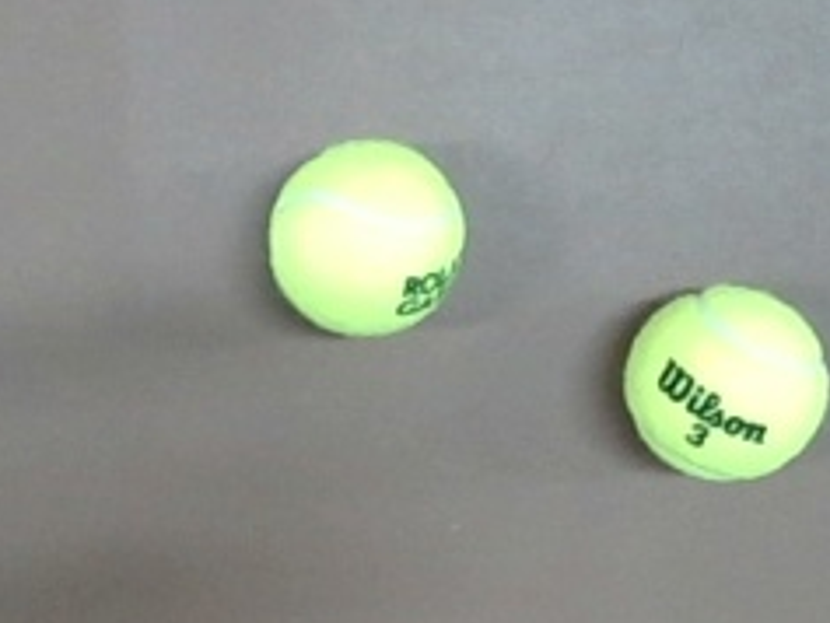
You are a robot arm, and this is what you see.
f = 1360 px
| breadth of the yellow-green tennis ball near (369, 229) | 6.5 cm. |
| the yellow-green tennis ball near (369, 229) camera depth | 44.2 cm. |
